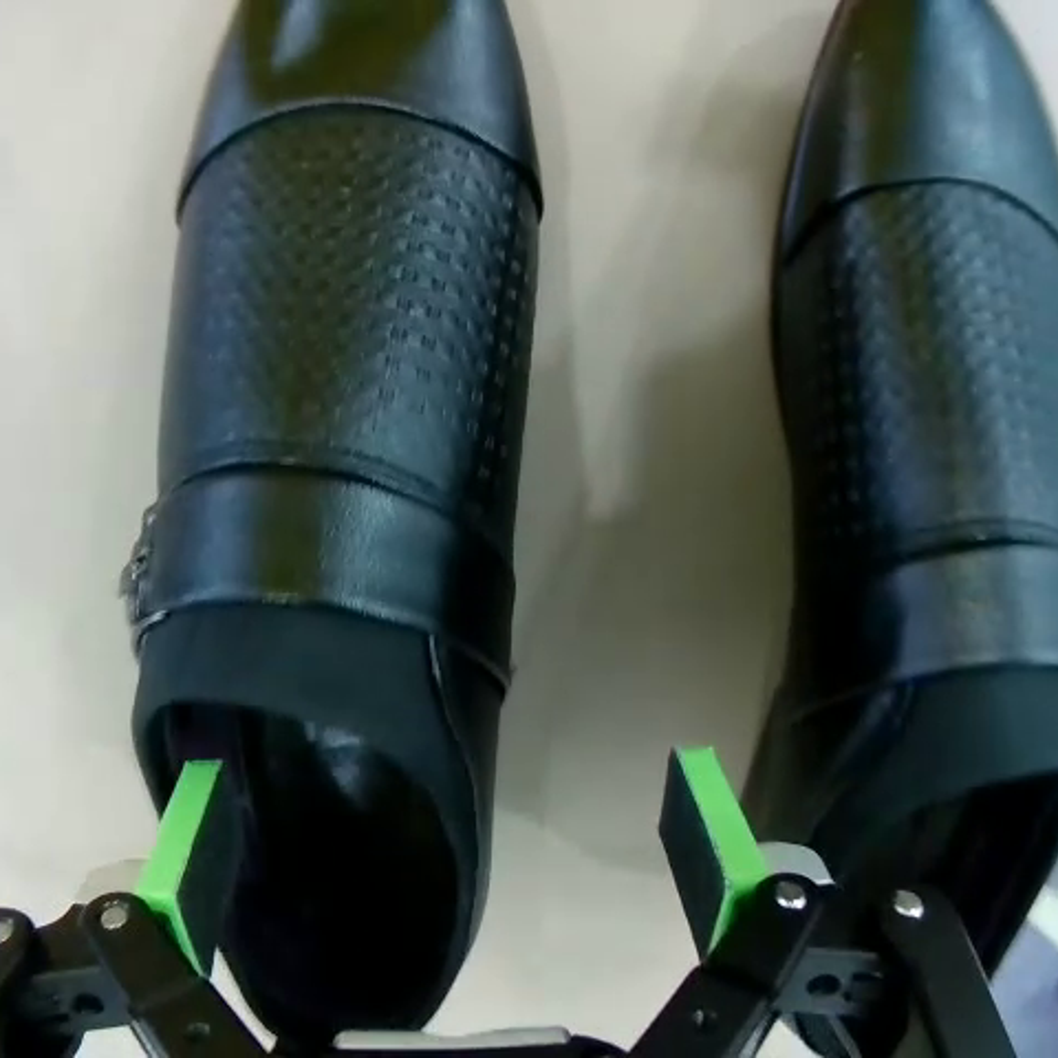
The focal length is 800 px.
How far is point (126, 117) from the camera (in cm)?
18.4
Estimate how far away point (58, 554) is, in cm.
23.0
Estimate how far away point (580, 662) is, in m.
0.218
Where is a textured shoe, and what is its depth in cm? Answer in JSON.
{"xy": [322, 563], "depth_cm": 12.8}
